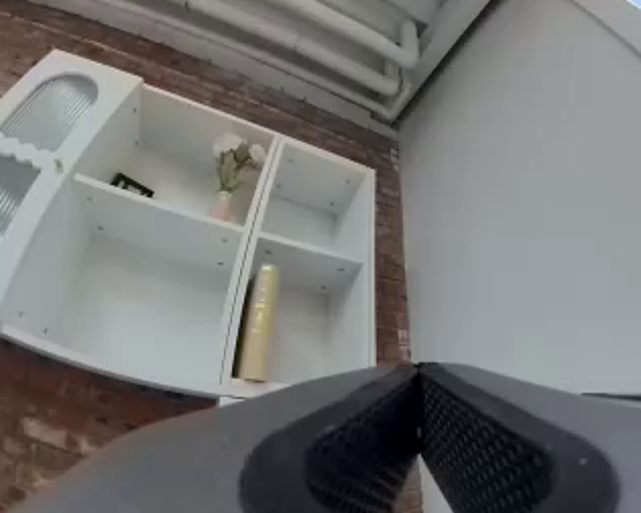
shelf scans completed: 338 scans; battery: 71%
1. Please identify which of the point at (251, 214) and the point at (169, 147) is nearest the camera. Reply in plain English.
The point at (251, 214), I think.
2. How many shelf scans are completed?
338 scans
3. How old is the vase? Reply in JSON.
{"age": null, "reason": "can't tell from the photo"}
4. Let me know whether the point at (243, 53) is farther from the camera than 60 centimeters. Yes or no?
Yes.
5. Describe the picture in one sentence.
A tilted view from below shows a white cabinet with open shelves against a brick wall, holding a vase of white flowers, a tall yellowish object and a small dark item, with white pipes above and dark gripper fingers in the foreground.
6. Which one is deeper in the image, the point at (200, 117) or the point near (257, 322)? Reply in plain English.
The point at (200, 117), by depth.
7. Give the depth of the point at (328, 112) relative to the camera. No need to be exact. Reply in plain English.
Somewhere near 154 centimeters.
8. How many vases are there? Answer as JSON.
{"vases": 1}
